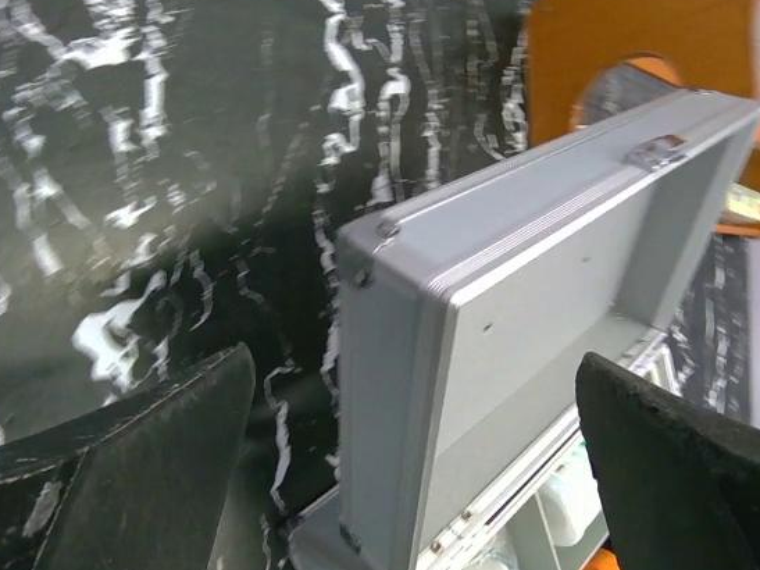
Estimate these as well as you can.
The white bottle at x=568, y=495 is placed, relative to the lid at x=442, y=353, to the right in this shot.
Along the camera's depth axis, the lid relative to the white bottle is closer.
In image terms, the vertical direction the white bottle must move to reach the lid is up.
